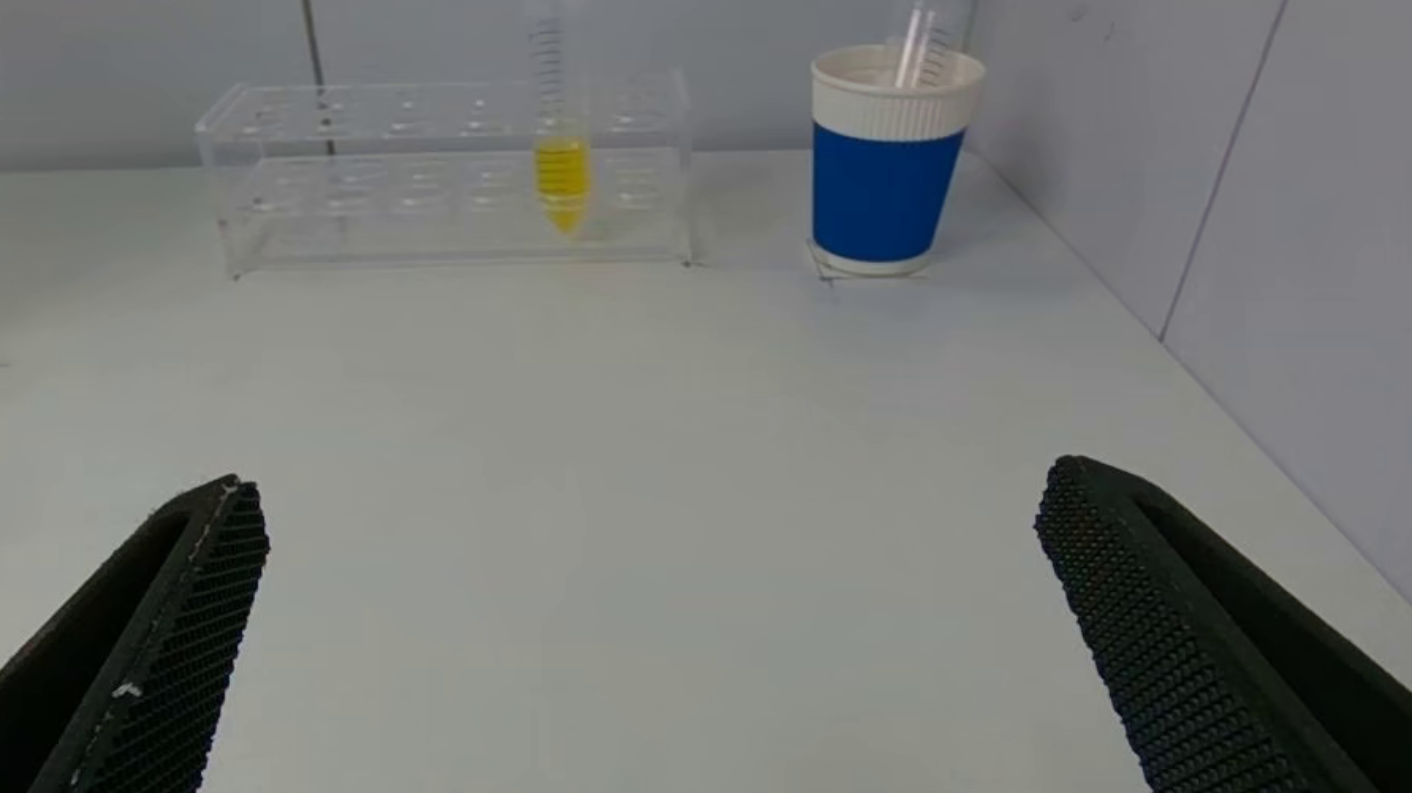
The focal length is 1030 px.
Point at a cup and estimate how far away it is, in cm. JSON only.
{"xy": [885, 127], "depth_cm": 45.1}
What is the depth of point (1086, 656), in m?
0.292
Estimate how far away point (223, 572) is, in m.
0.110
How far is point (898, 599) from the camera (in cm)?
31.5
